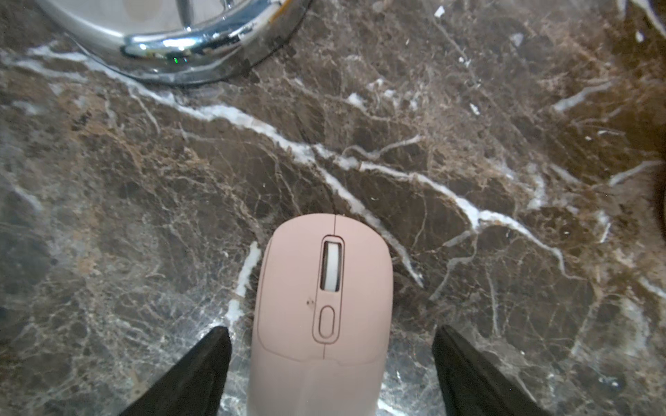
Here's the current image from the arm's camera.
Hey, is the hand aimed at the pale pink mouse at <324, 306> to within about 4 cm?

Yes

